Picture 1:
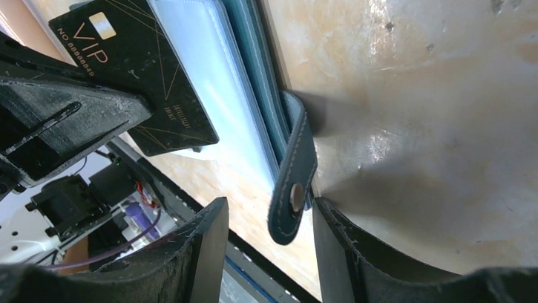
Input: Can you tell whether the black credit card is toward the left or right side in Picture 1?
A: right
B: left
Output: B
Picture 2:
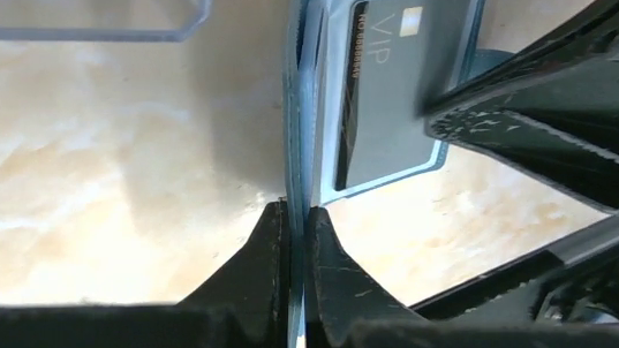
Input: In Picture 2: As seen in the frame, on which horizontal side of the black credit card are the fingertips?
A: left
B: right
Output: A
